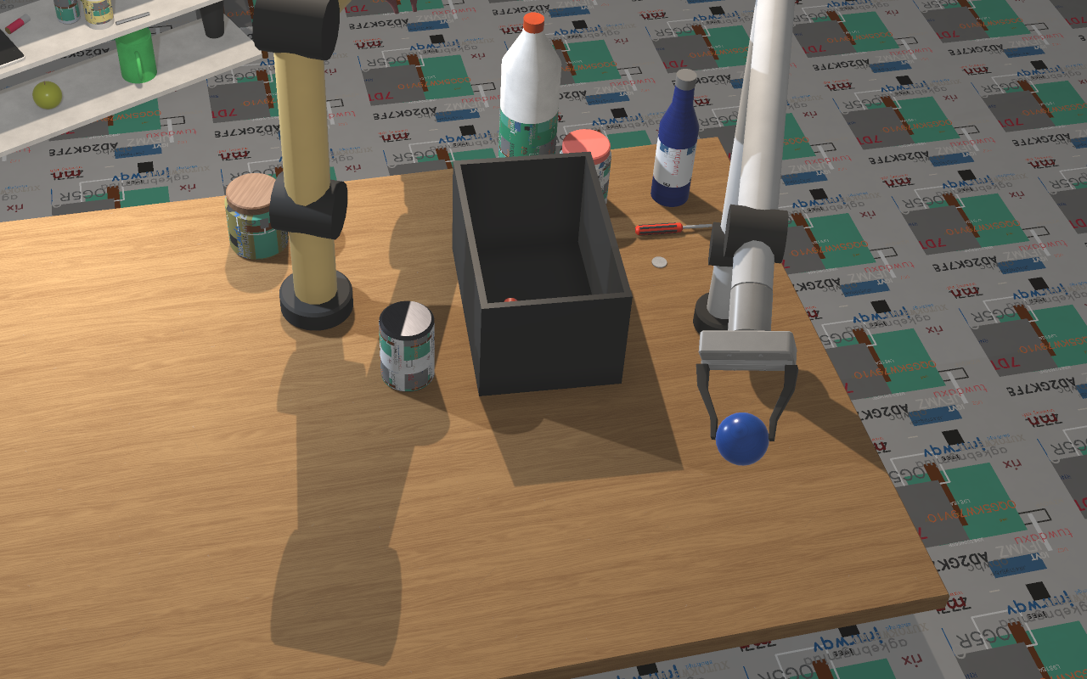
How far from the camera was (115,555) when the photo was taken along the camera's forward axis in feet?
6.252

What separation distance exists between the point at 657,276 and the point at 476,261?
1.170 ft

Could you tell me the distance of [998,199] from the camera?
12.065 ft

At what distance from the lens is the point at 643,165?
2478 millimetres

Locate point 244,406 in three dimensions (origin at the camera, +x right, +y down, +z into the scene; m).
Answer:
(-0.403, 0.090, 2.084)

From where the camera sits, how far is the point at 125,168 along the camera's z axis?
3601mm

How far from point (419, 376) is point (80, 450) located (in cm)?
45.5

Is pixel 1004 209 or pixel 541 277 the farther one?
pixel 1004 209

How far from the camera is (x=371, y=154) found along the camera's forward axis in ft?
12.077

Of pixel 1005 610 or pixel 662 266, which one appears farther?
pixel 1005 610

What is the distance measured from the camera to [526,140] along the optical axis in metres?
2.311

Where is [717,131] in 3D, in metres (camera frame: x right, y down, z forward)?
(0.428, -0.514, 3.807)

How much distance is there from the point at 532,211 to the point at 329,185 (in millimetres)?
356

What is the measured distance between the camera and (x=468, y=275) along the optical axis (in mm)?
2121

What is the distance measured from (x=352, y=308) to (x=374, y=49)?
1902mm

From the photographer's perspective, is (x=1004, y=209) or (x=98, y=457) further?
(x=1004, y=209)

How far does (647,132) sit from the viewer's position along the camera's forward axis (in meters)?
3.789
